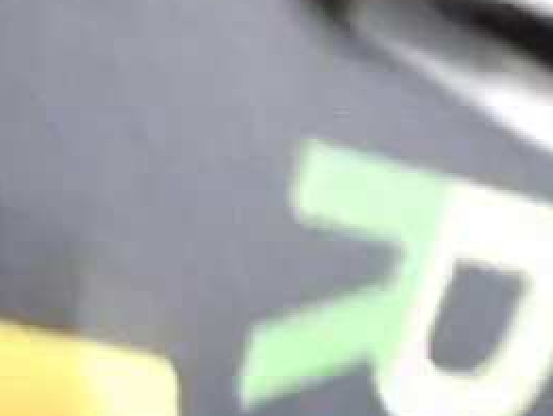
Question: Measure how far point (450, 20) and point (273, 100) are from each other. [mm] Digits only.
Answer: 21

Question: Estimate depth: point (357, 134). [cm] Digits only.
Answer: 8.9

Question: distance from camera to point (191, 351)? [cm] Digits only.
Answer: 9.1

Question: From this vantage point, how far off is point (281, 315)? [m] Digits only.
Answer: 0.092

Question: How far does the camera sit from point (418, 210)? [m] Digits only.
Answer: 0.092

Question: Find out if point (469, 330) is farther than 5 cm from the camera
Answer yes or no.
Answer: yes

